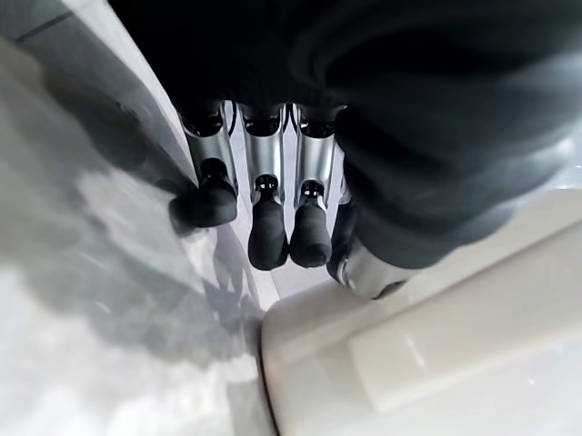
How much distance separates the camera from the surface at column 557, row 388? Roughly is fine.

In this image, the depth of the surface at column 557, row 388 is roughly 4 inches.

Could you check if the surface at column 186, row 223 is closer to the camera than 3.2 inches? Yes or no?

No

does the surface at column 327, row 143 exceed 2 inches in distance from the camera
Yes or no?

Yes

